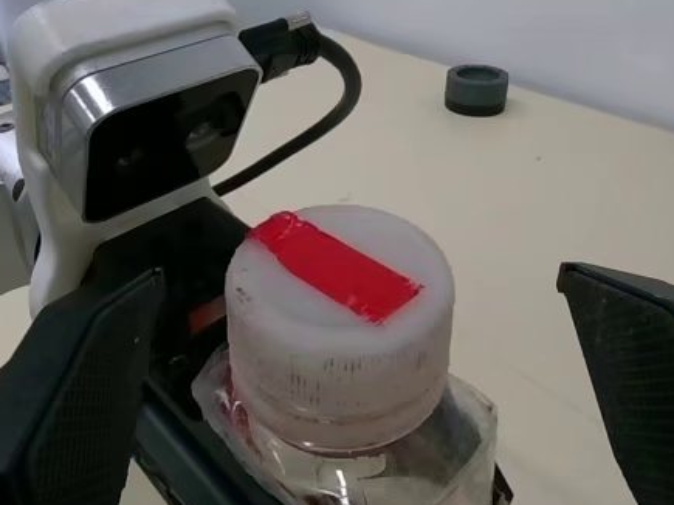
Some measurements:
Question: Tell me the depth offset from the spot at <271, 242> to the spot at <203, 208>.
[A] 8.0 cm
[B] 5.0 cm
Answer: [B] 5.0 cm

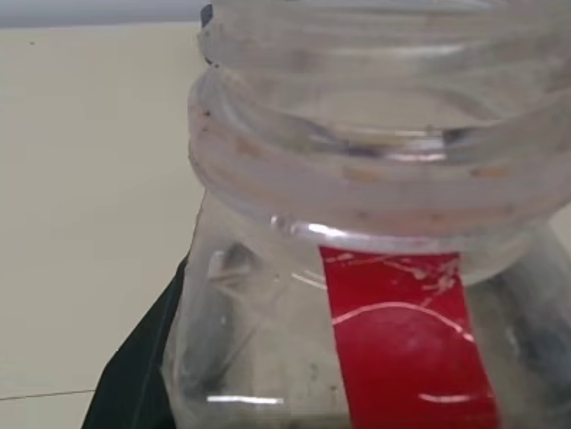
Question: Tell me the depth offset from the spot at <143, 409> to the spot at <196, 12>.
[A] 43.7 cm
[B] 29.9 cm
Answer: [A] 43.7 cm

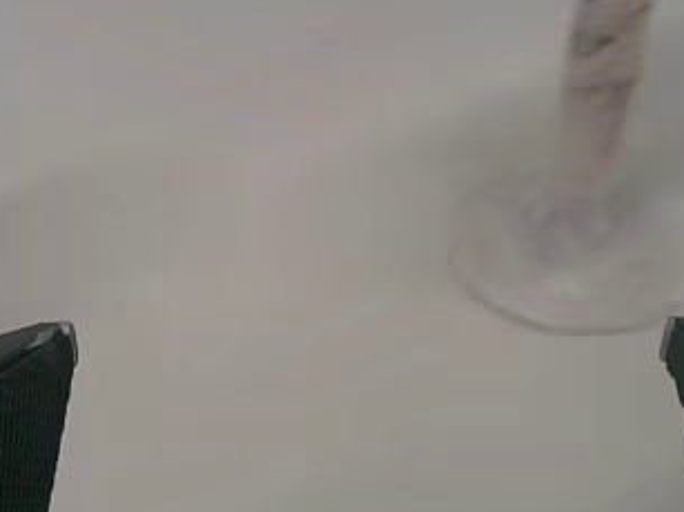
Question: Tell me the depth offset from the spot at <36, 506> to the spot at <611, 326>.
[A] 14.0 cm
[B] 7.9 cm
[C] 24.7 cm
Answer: [A] 14.0 cm

